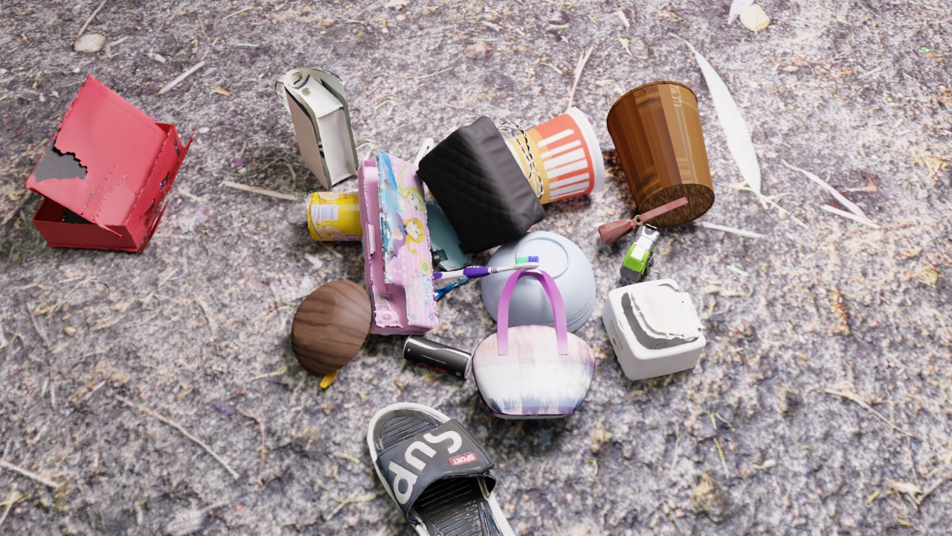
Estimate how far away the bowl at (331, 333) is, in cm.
81.1
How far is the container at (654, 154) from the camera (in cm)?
96.1
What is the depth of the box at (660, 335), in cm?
81.2
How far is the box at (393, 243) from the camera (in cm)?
84.9
